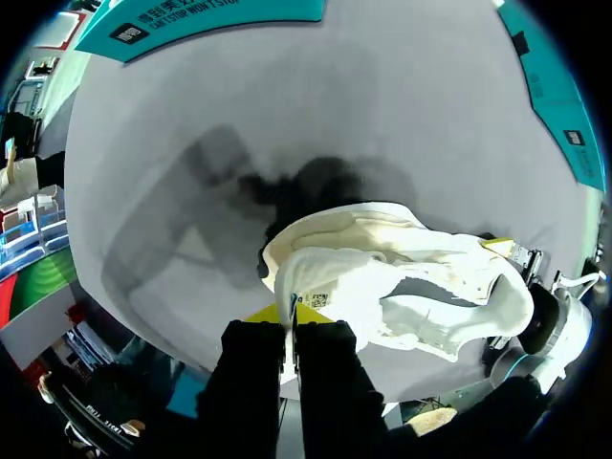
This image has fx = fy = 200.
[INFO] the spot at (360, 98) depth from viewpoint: 16.3 cm.
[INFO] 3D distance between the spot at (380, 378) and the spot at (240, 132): 41.5 cm.
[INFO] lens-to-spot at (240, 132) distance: 18.8 cm.
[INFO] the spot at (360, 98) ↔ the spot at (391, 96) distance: 3.5 cm.
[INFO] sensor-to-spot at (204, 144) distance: 19.6 cm.
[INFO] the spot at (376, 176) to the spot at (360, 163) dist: 2.0 cm.
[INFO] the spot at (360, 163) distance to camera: 18.1 cm.
